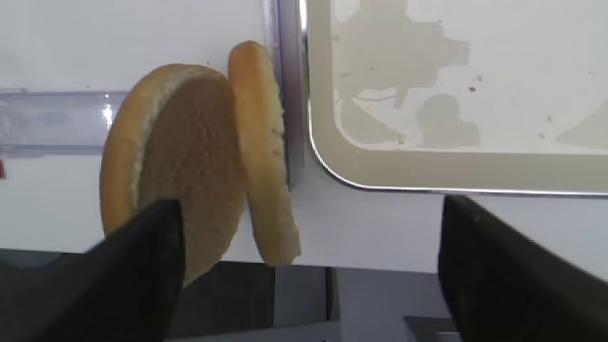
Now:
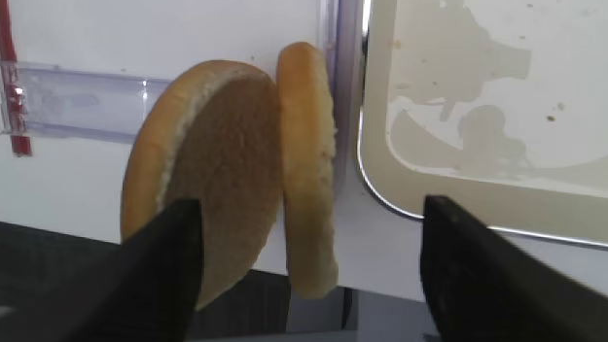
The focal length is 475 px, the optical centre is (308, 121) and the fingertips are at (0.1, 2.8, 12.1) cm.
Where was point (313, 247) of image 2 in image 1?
[272, 214]
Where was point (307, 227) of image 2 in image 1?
[266, 197]
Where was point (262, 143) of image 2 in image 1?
[224, 137]
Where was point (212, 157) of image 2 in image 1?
[179, 150]
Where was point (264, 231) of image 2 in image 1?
[234, 219]
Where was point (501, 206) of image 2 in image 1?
[450, 171]
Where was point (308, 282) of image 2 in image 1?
[272, 248]
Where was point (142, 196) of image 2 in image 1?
[119, 186]
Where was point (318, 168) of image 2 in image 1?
[270, 143]
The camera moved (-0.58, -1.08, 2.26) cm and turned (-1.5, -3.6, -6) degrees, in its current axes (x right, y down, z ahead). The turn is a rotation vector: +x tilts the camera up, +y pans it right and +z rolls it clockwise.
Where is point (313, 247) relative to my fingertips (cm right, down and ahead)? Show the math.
In image 1: (272, 214)
Lens distortion: small
With the camera's turn undone = (272, 214) rotated by (1.5, 3.6, 6) degrees = (293, 198)
Disparity in y = 198 - 247 = -49 px
Pixels from centre = 198 - 121 = 77 px
Depth = (focal length · move down - pixels from centre · move ahead) / disparity = (475 · (-1.08) - 77 · 2.26) / (-49) = (-513 - 174.02) / (-49) = -687.02 / (-49) = 14.0 cm
Right of the camera = (x - centre x) · depth / focal length = (313 - 308) · 14.0 / 475 = 0.1 cm
Down from the camera = (y - centre y) · depth / focal length = (247 - 121) · 14.0 / 475 = 3.7 cm
From the fingertips = (right, down, depth) - fingertips = (0.1, 3.7, 14.0) - (0.1, 2.8, 12.1) = (0.0, 0.9, 1.9) cm
Would closing now pinch that exact spot? maybe
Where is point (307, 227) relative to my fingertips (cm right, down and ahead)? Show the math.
In image 1: (266, 197)
Lens distortion: small
With the camera's turn undone = (266, 197) rotated by (1.5, 3.6, 6) degrees = (289, 181)
Disparity in y = 181 - 227 = -46 px
Pixels from centre = 181 - 121 = 60 px
Depth = (focal length · move down - pixels from centre · move ahead) / disparity = (475 · (-1.08) - 60 · 2.26) / (-46) = (-513 - 135.6) / (-46) = -648.6 / (-46) = 14.1 cm
Right of the camera = (x - centre x) · depth / focal length = (307 - 308) · 14.1 / 475 = 0.0 cm
Down from the camera = (y - centre y) · depth / focal length = (227 - 121) · 14.1 / 475 = 3.1 cm
From the fingertips = (right, down, depth) - fingertips = (0.0, 3.1, 14.1) - (0.1, 2.8, 12.1) = (-0.1, 0.3, 2.0) cm
Would closing now pinch that exact spot? no
